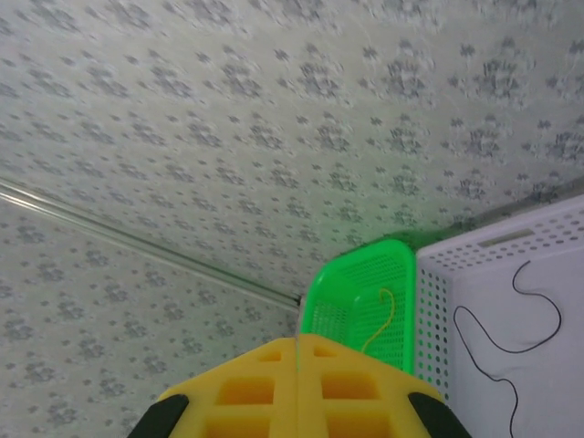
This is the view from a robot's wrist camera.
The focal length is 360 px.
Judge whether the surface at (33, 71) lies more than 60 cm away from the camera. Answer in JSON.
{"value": false}

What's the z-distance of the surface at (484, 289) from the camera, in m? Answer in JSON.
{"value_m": 0.50}

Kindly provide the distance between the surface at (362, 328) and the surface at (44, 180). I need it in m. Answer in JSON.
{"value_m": 0.67}

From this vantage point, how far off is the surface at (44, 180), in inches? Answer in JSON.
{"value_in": 27}

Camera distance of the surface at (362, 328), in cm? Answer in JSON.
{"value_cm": 68}

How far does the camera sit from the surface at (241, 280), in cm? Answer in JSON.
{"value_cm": 91}

